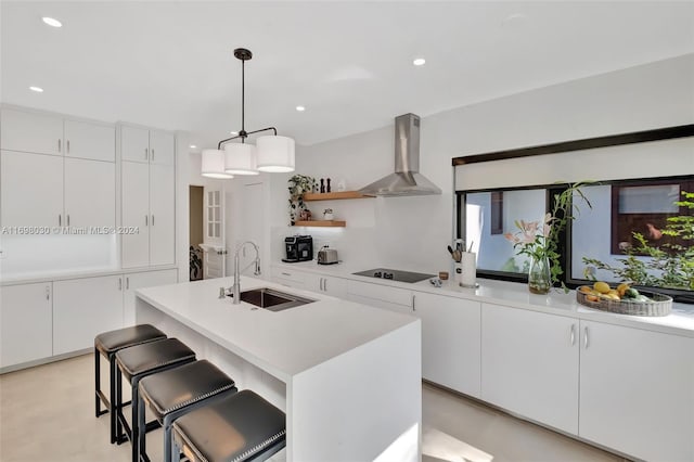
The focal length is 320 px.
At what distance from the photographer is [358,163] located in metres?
3.99

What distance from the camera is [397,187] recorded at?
3.01m

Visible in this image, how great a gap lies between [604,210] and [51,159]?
4912mm

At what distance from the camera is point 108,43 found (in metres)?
1.97

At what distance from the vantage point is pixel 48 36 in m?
1.90

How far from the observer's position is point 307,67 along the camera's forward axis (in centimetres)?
226

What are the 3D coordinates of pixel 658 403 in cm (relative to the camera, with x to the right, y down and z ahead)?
(170, 95, 177)

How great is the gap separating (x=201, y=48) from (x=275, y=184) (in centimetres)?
244

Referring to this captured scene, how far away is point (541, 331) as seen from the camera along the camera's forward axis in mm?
2131

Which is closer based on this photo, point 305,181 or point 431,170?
point 431,170

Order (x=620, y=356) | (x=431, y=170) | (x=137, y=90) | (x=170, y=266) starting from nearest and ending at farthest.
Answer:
1. (x=620, y=356)
2. (x=137, y=90)
3. (x=431, y=170)
4. (x=170, y=266)

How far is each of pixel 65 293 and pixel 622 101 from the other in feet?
16.6

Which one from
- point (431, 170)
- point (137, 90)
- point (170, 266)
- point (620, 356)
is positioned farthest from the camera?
point (170, 266)

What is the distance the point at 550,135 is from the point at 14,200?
473 centimetres

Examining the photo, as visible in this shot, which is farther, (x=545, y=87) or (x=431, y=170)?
(x=431, y=170)

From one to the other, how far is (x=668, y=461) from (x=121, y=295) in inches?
182

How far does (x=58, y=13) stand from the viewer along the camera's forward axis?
5.57 ft

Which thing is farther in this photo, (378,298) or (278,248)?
(278,248)

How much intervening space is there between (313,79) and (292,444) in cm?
231

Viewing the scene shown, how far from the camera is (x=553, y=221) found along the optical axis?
2.58 m

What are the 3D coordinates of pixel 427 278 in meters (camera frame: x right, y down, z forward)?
(0.78, 0.45, 3.12)

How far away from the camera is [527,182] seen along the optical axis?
2691 mm

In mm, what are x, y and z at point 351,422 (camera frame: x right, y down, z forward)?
(20, 798, 1351)
